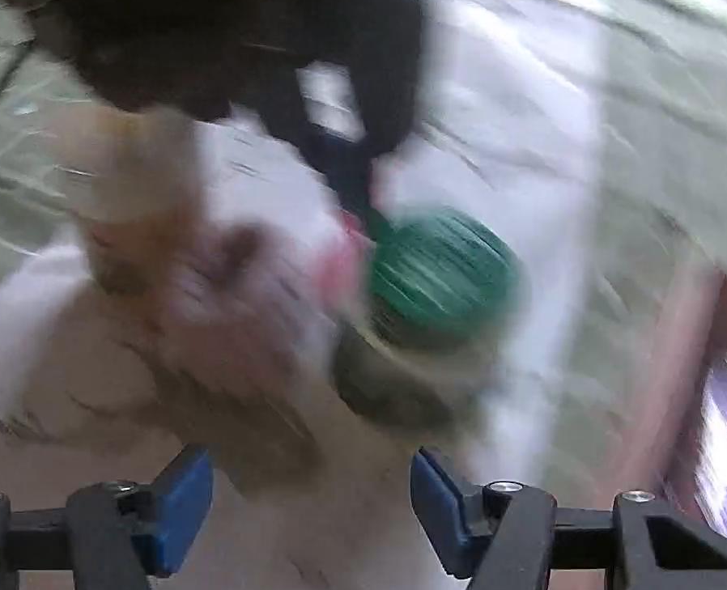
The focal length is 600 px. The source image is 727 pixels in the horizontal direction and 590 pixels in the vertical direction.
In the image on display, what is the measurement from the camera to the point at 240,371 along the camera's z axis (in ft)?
0.823

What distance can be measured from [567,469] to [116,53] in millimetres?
255

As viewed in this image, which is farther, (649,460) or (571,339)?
(571,339)

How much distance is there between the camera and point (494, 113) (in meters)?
0.458

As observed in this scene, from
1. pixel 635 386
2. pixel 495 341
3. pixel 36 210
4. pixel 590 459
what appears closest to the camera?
pixel 495 341

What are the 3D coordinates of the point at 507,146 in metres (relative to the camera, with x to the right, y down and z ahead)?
(0.107, -0.109, 0.429)

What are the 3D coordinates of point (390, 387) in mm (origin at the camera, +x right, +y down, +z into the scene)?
(11, 37, 242)

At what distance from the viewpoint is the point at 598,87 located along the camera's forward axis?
52.2cm

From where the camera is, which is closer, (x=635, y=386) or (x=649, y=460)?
(x=649, y=460)

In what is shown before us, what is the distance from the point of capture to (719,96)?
0.561m

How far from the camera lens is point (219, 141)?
409 mm

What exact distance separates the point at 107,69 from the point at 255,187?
19.9 cm

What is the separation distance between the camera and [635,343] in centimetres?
32.1

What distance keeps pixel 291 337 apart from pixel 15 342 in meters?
0.152

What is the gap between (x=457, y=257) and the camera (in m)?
0.242

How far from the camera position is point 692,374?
249mm

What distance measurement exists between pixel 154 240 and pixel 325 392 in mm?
107

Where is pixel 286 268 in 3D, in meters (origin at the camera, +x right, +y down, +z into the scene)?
(-0.033, -0.012, 0.260)

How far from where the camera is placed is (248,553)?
22.9 cm

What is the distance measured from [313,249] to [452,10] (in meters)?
0.400

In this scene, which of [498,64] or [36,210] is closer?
[36,210]

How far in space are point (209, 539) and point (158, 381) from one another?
8.4 centimetres

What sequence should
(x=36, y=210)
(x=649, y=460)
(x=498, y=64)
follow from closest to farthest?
(x=649, y=460), (x=36, y=210), (x=498, y=64)
